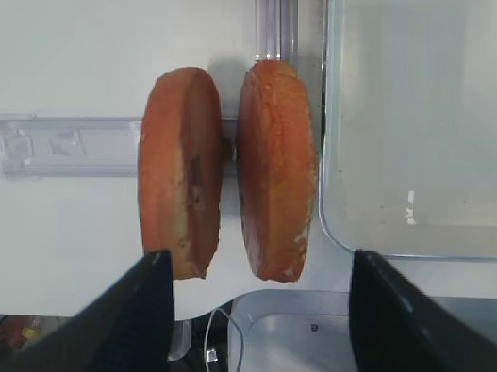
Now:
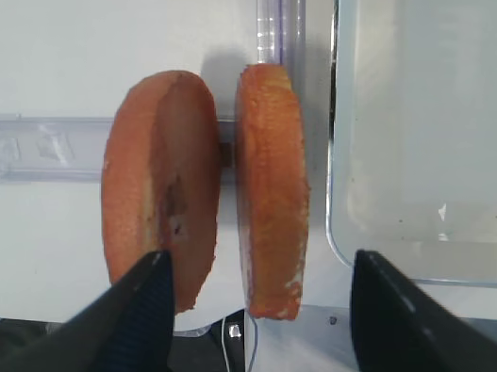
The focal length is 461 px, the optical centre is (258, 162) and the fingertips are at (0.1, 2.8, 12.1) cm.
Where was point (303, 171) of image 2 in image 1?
[310, 139]
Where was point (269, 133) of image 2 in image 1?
[282, 108]
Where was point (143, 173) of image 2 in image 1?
[175, 144]
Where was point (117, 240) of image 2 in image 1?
[152, 201]
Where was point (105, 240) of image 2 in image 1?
[140, 203]
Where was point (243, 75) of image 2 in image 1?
[254, 68]
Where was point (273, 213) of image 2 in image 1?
[287, 172]
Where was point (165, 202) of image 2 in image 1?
[190, 172]
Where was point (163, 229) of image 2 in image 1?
[189, 194]
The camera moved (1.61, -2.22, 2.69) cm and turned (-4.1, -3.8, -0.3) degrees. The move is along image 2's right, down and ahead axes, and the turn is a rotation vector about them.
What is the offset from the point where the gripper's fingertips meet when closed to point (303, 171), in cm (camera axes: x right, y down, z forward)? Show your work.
In image 1: (310, 139)
Lens distortion: small
Without the rotation = (310, 139) rotated by (4.1, 3.8, 0.3) degrees = (342, 106)
Shift in y = 106 − 171 = -65 px
Pixels from centre = 106 − 162 = -56 px
Depth = (focal length × move down − pixels from centre × move ahead) ÷ shift = (461 × (-2.22) − (-56) × 2.69) ÷ (-65) = (-1023.42 − (-150.64)) ÷ (-65) = -872.78 ÷ (-65) = 13.4 cm
Right of the camera = (x − centre x) × depth ÷ focal length = (303 − 258) × 13.4 ÷ 461 = 1.3 cm
Down from the camera = (y − centre y) × depth ÷ focal length = (171 − 162) × 13.4 ÷ 461 = 0.3 cm
Offset = (right, down, depth) − fingertips = (1.3, 0.3, 13.4) − (0.1, 2.8, 12.1) = (1.2, -2.5, 1.3) cm
Between the fingers? no
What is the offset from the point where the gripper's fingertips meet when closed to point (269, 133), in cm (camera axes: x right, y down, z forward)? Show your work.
In image 1: (282, 108)
Lens distortion: small
Without the rotation = (282, 108) rotated by (4.1, 3.8, 0.3) degrees = (314, 74)
Shift in y = 74 − 133 = -59 px
Pixels from centre = 74 − 162 = -88 px
Depth = (focal length × move down − pixels from centre × move ahead) ÷ shift = (461 × (-2.22) − (-88) × 2.69) ÷ (-59) = (-1023.42 − (-236.72)) ÷ (-59) = -786.7 ÷ (-59) = 13.3 cm
Right of the camera = (x − centre x) × depth ÷ focal length = (269 − 258) × 13.3 ÷ 461 = 0.3 cm
Down from the camera = (y − centre y) × depth ÷ focal length = (133 − 162) × 13.3 ÷ 461 = -0.8 cm
Offset = (right, down, depth) − fingertips = (0.3, -0.8, 13.3) − (0.1, 2.8, 12.1) = (0.2, -3.6, 1.2) cm
Between the fingers? no
